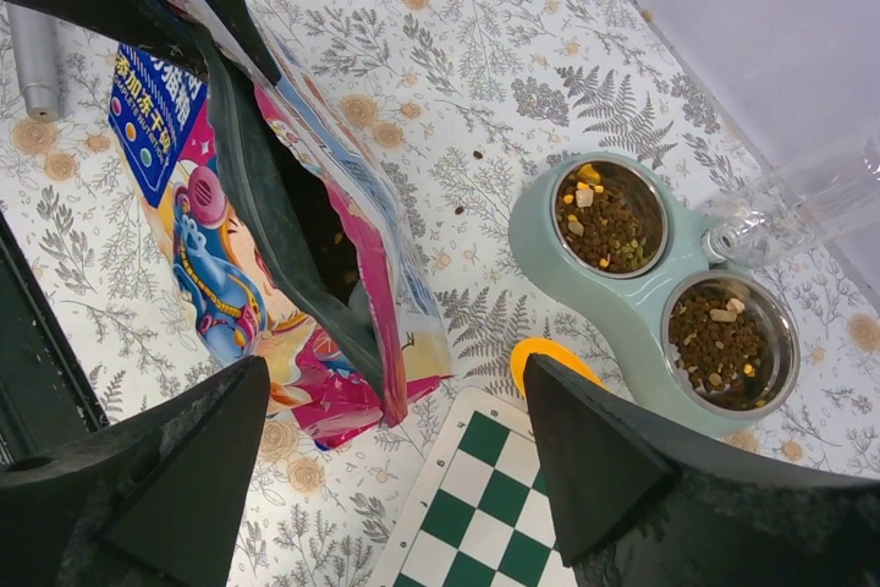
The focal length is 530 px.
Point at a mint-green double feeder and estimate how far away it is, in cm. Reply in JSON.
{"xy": [625, 300], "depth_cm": 46.8}
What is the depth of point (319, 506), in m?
0.440
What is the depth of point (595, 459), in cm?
9.8
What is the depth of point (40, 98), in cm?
47.5
